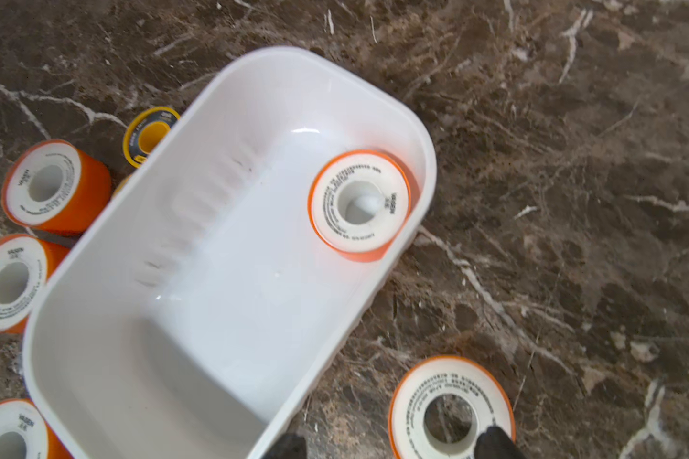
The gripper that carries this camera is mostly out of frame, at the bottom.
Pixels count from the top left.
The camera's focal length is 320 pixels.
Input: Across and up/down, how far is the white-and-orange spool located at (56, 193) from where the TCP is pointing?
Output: In the wrist camera view, aligning the jaws with the white-and-orange spool located at (56, 193) takes a move of 27.2 centimetres left and 1.8 centimetres up.
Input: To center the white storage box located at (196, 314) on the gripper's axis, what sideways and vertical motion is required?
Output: To line the gripper up with the white storage box located at (196, 314) in its own frame, it should move 14.8 centimetres left and 5.4 centimetres down.
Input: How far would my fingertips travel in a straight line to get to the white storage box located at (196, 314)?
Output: The white storage box sits 20.8 centimetres from the gripper's fingertips.
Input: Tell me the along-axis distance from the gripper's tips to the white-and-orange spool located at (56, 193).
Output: The gripper's remaining advance to be level with the white-and-orange spool located at (56, 193) is 18.9 centimetres.
